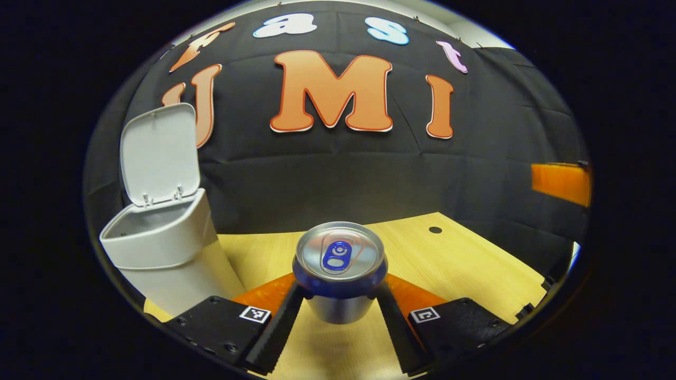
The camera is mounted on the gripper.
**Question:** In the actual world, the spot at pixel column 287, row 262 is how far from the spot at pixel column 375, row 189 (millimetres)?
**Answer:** approx. 402 millimetres

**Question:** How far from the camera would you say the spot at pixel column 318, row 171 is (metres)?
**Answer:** approx. 0.521 metres

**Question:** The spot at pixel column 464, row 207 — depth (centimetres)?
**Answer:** approx. 71.9 centimetres

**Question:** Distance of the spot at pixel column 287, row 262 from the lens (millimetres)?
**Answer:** approx. 464 millimetres

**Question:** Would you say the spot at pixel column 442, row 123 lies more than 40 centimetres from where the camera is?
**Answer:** yes

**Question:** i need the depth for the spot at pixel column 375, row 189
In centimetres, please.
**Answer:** approx. 58.0 centimetres

